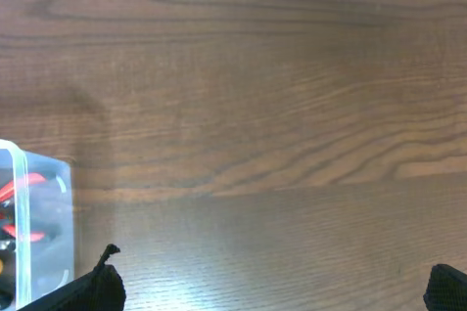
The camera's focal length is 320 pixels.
<question>Would a move to the left bring the gripper in line with the box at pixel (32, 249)? Reply YES or NO.</question>
<answer>YES</answer>
<question>In the approach direction, what's the distance between the fingertips and the box?</question>
<answer>162 mm ahead.</answer>
